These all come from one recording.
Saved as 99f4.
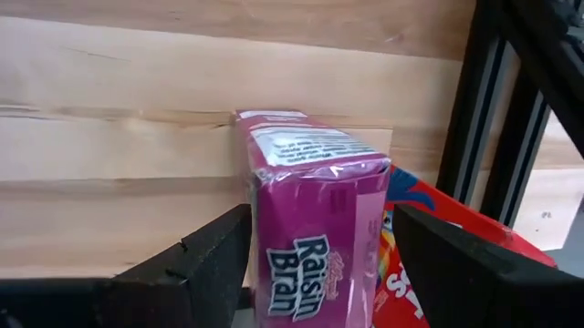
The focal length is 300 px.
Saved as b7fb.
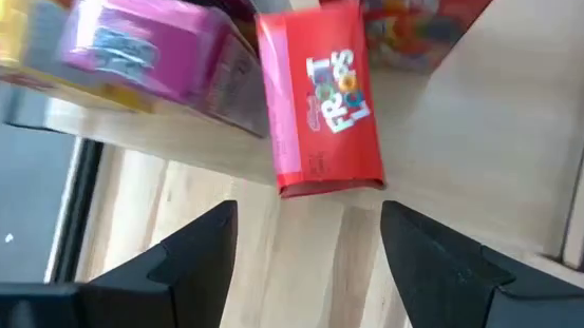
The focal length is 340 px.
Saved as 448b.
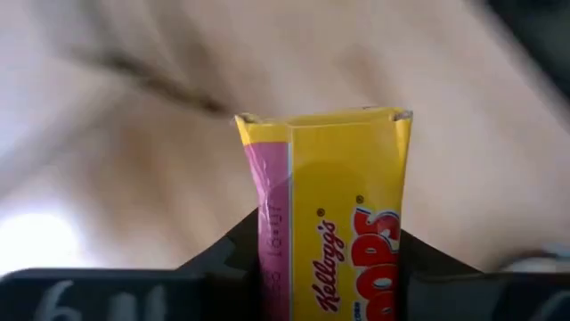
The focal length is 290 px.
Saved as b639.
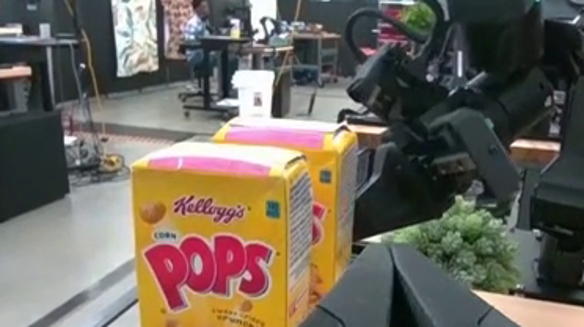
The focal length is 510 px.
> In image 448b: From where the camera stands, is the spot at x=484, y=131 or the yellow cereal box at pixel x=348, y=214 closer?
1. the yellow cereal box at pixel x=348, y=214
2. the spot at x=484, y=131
1. the yellow cereal box at pixel x=348, y=214
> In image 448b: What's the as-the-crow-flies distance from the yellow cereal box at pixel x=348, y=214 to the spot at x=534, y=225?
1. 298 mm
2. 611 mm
1. 298 mm
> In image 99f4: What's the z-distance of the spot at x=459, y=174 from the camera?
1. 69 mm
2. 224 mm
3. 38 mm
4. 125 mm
2. 224 mm
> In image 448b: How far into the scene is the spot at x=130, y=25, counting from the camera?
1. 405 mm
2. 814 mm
1. 405 mm
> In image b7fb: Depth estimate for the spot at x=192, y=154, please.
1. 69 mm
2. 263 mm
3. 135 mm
2. 263 mm
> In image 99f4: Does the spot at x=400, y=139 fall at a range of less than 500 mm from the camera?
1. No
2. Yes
2. Yes
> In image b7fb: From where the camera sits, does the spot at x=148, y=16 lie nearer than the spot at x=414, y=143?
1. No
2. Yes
2. Yes
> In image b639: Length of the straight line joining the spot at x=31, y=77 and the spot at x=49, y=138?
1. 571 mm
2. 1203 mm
1. 571 mm
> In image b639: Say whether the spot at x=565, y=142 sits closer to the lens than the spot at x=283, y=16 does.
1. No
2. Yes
2. Yes
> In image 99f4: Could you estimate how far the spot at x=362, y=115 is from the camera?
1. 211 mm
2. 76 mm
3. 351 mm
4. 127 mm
1. 211 mm
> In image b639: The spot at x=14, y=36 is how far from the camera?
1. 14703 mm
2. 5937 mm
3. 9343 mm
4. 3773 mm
4. 3773 mm
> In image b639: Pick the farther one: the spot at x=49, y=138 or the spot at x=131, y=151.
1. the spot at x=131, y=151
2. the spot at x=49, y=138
1. the spot at x=131, y=151
